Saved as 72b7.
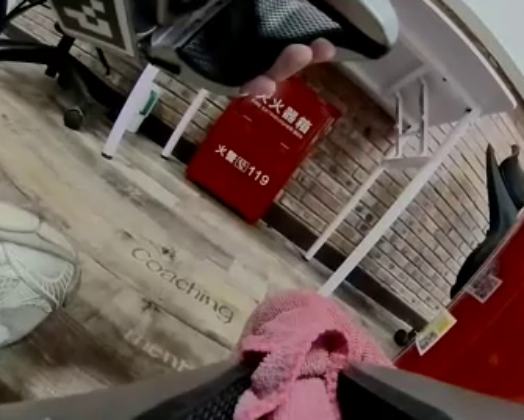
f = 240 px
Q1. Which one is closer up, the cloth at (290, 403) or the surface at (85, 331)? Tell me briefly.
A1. The cloth at (290, 403), it seems.

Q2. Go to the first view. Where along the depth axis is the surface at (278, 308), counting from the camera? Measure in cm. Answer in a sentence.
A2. The camera is 10.1 centimetres from the surface at (278, 308).

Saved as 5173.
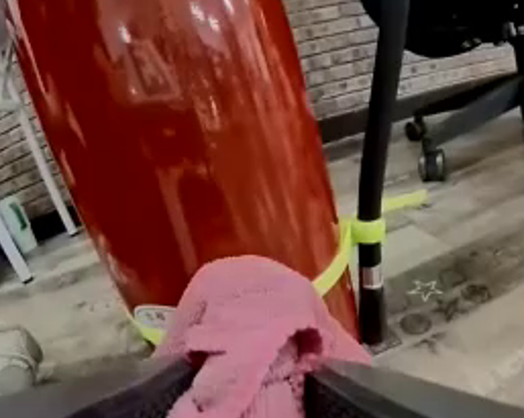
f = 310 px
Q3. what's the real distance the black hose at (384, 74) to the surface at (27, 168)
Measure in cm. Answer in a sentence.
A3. The distance is about 135.0 centimetres.

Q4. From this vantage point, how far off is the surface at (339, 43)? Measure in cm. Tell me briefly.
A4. Maybe 109.6 centimetres.

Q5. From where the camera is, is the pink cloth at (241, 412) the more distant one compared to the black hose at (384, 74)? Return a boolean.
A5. False

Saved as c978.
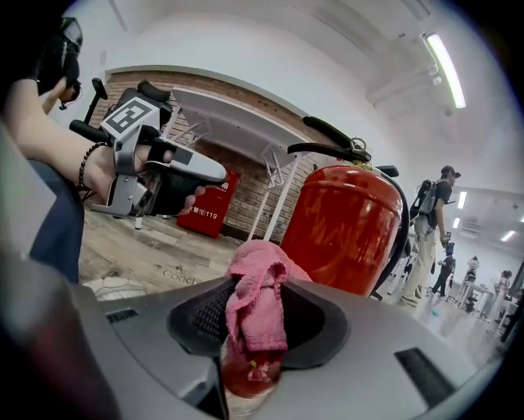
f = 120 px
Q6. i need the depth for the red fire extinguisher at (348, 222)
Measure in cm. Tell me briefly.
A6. Estimated at 9.2 centimetres.

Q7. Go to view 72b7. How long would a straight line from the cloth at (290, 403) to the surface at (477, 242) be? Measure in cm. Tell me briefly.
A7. Roughly 148.2 centimetres in a straight line.

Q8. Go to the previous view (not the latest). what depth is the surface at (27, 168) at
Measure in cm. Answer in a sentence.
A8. I'd say 104.6 centimetres.

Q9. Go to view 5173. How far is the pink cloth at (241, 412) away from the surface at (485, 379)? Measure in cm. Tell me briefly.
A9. About 22.1 centimetres, straight-line.

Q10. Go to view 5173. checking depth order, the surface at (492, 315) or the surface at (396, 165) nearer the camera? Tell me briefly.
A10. Looks like the surface at (492, 315).

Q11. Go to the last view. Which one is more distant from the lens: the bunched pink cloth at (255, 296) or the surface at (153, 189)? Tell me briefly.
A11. Probably the surface at (153, 189).

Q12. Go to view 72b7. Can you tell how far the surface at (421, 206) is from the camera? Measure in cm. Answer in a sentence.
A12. The camera is 99.1 centimetres from the surface at (421, 206).

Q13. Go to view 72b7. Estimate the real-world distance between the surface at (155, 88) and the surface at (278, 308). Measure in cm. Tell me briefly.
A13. Roughly 109.0 centimetres.

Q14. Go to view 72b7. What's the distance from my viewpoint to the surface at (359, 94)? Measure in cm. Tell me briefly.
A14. Depth: 94.2 centimetres.

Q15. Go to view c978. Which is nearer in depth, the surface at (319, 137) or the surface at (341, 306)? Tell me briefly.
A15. Should be the surface at (341, 306).

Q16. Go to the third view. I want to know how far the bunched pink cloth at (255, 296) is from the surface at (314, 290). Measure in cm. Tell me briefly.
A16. 3.9 centimetres

